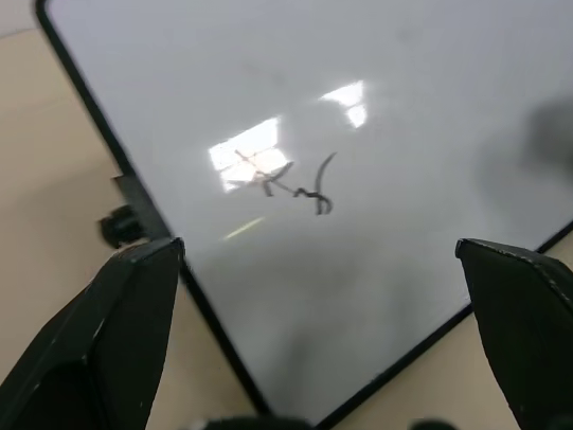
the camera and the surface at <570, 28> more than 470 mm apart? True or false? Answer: false
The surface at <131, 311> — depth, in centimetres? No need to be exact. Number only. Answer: 7
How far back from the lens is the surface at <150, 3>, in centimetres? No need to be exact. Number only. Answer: 16
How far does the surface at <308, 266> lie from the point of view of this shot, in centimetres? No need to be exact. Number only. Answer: 17
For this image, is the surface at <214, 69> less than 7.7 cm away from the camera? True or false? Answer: false
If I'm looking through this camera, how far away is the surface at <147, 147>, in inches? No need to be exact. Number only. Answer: 6
